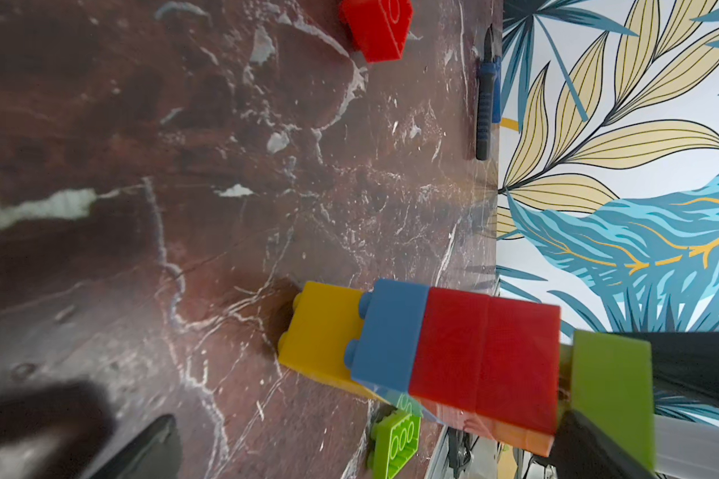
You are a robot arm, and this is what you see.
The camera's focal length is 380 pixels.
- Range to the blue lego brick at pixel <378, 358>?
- I'd estimate 4.6 inches.
